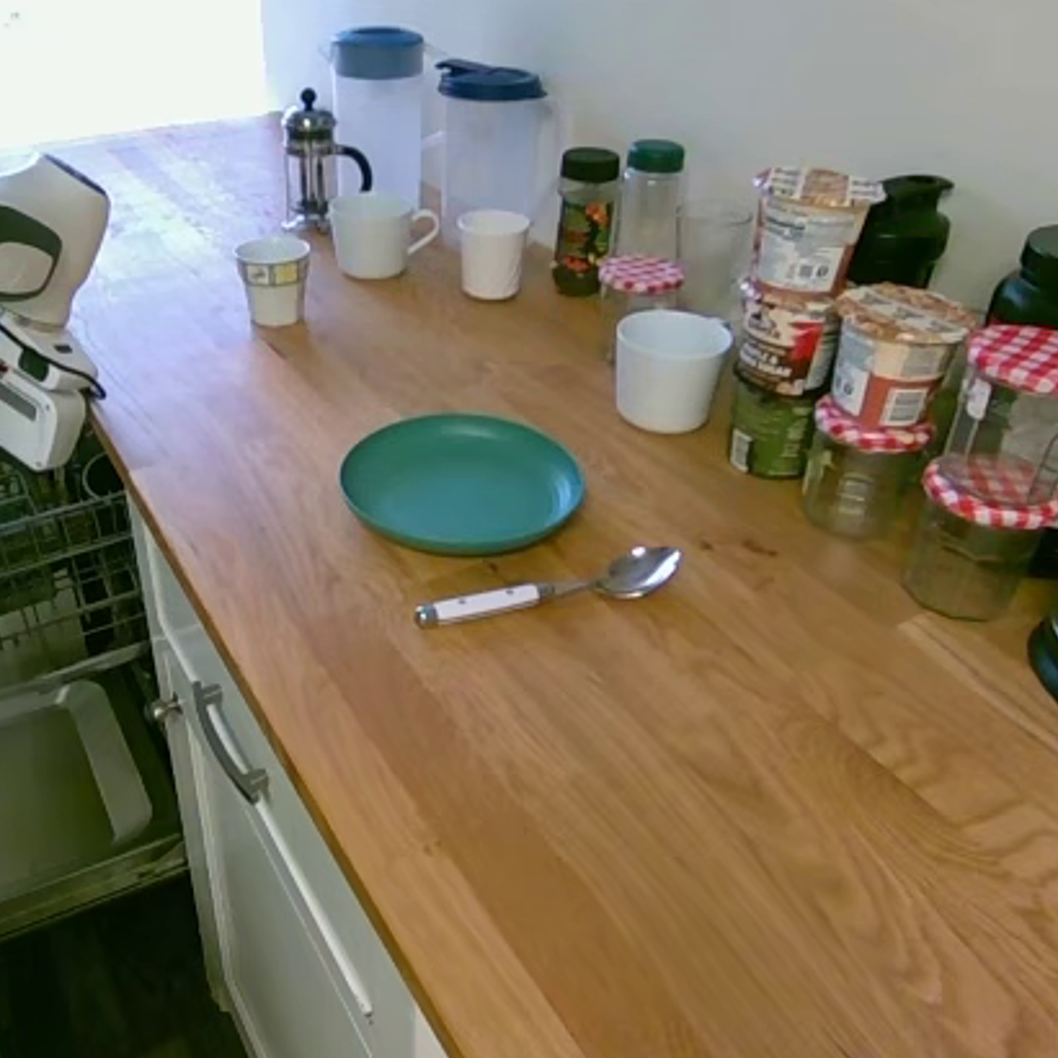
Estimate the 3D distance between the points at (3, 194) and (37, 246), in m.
0.046
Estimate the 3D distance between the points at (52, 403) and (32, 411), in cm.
3.2
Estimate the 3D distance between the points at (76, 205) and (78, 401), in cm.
17.5
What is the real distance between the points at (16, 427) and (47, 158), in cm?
23.7
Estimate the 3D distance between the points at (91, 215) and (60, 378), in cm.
14.3
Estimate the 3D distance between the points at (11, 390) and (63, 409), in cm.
5.6
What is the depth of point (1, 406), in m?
0.913
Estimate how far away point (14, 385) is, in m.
0.903
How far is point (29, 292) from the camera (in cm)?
83.5
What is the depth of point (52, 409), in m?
0.887
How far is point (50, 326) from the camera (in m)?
0.895
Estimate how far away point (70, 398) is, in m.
0.909
